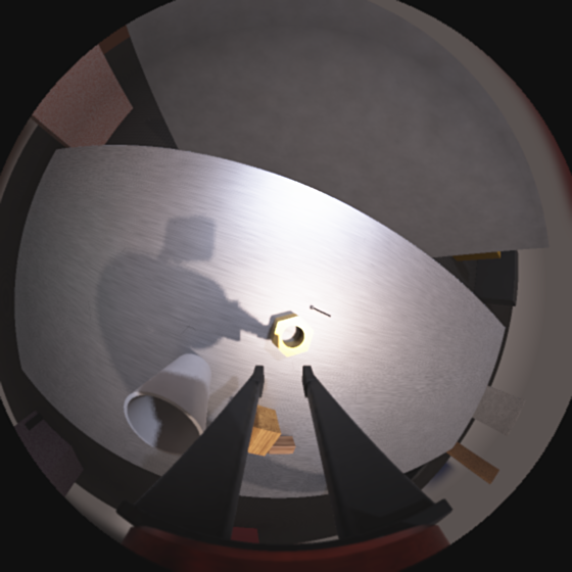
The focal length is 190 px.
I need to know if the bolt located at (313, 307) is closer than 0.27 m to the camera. Yes.
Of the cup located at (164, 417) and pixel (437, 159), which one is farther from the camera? Pixel (437, 159) is deeper.
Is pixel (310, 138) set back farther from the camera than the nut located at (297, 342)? Yes.
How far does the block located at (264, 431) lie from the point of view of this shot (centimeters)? The camera is 15.9 cm from the block located at (264, 431).
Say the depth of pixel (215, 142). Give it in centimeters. It's about 57.1 cm away.
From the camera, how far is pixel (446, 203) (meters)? Depth: 0.459 m.
